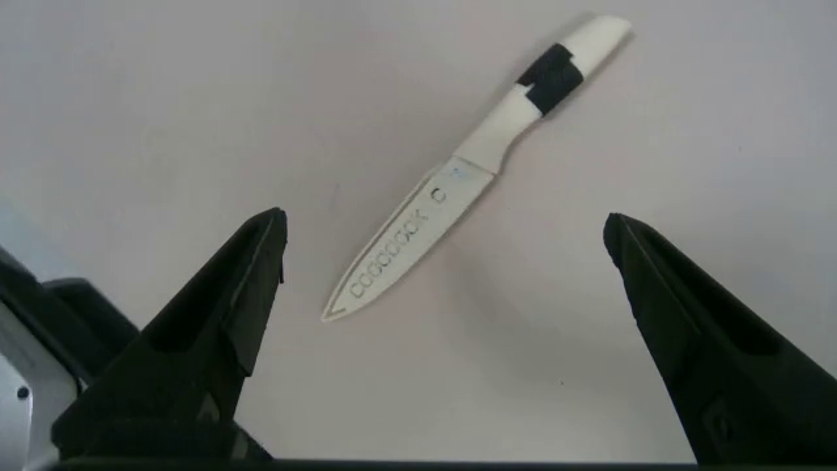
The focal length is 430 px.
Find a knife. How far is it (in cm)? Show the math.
Pixel: (451, 185)
Endpoints: (454, 152), (488, 183)
Apparent size = √((488 - 454)² + (183 - 152)²) = 46 px
True size ≈ 2.4 cm
Depth = focal length × true size / apparent size = 430 × 2.4 / 46 = 22.4 cm
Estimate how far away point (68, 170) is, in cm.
26.1
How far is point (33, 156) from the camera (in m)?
0.27
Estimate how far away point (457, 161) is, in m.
0.22
